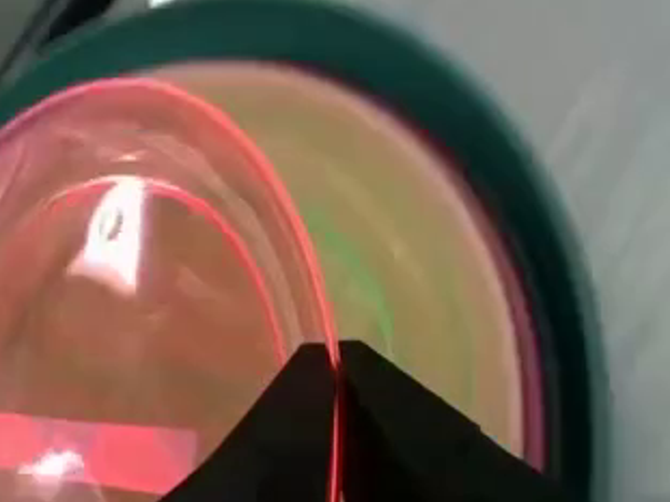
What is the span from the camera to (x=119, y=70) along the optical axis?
0.701ft

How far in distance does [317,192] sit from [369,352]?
0.078 metres

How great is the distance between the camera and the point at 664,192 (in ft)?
0.610

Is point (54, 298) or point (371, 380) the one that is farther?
point (54, 298)

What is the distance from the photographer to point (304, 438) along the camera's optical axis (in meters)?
0.072

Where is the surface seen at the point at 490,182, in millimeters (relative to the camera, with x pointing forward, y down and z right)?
(159, -15, 34)

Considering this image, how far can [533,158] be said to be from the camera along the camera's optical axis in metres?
0.201

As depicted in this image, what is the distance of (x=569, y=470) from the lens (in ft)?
0.441

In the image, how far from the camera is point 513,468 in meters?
0.069

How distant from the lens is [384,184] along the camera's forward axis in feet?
0.544

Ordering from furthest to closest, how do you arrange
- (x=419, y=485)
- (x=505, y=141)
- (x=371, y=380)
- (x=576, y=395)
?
(x=505, y=141), (x=576, y=395), (x=371, y=380), (x=419, y=485)

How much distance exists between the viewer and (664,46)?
7.90 inches

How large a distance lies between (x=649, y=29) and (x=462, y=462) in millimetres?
176

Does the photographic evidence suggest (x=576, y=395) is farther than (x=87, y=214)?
No

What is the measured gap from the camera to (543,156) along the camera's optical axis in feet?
0.659

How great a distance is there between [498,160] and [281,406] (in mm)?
99

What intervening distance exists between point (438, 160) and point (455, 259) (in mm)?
24

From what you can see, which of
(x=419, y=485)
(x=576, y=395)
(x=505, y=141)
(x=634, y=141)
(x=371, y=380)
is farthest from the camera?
(x=634, y=141)

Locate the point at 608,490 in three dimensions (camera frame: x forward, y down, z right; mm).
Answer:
(162, 53, 60)

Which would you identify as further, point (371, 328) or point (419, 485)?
point (371, 328)

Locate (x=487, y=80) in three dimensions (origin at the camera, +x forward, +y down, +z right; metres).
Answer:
(0.216, -0.051, 0.045)

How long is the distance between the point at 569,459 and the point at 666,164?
3.57 inches

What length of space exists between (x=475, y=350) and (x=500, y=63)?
107mm
